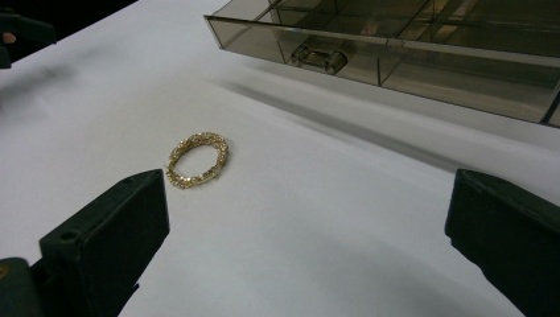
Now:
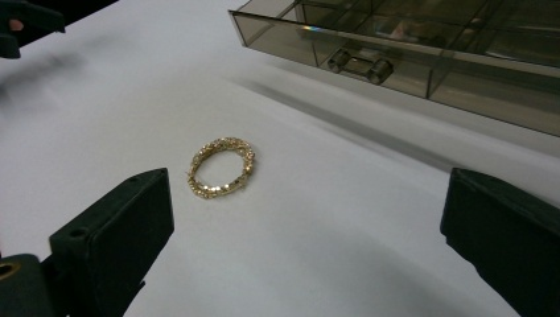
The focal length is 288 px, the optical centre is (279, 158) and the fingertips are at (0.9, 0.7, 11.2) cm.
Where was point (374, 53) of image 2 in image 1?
[331, 47]
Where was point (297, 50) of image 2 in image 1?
[267, 49]
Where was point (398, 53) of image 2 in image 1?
[352, 46]
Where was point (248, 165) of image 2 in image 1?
[222, 157]
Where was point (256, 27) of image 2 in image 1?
[233, 30]
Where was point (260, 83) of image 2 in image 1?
[238, 84]
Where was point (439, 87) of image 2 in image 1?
[391, 76]
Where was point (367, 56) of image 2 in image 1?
[325, 49]
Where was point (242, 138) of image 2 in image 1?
[217, 133]
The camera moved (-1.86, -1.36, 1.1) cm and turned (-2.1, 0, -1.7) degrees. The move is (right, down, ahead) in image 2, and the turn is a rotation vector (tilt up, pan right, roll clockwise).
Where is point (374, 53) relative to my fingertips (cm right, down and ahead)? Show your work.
Same point in image 1: (331, 47)
Lens distortion: small
Without the rotation = (331, 47) rotated by (2.1, 0, 1.7) degrees = (335, 36)
Shift in x = 335 - 374 = -39 px
Pixels from centre = 335 - 279 = 56 px
Depth = (focal length · move right - pixels from centre · move ahead) / shift = (288 · (-1.86) - 56 · 1.1) / (-39) = (-535.68 - 61.6) / (-39) = -597.28 / (-39) = 15.3 cm
Right of the camera = (x - centre x) · depth / focal length = (374 - 279) · 15.3 / 288 = 5.0 cm
Down from the camera = (y - centre y) · depth / focal length = (53 - 158) · 15.3 / 288 = -5.6 cm
Offset = (right, down, depth) - fingertips = (5.0, -5.6, 15.3) - (0.9, 0.7, 11.2) = (4.1, -6.3, 4.1) cm
Between the fingers? no
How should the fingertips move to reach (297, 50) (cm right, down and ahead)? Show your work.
Same point in image 1: (267, 49)
Lens distortion: small
Without the rotation = (267, 49) rotated by (2.1, 0, 1.7) degrees = (270, 36)
Shift in x = 270 - 297 = -27 px
Pixels from centre = 270 - 279 = -9 px
Depth = (focal length · move right - pixels from centre · move ahead) / shift = (288 · (-1.86) - (-9) · 1.1) / (-27) = (-535.68 - (-9.9)) / (-27) = -525.78 / (-27) = 19.5 cm
Right of the camera = (x - centre x) · depth / focal length = (297 - 279) · 19.5 / 288 = 1.2 cm
Down from the camera = (y - centre y) · depth / focal length = (50 - 158) · 19.5 / 288 = -7.3 cm
Offset = (right, down, depth) - fingertips = (1.2, -7.3, 19.5) - (0.9, 0.7, 11.2) = (0.3, -8.0, 8.3) cm
Between the fingers? no
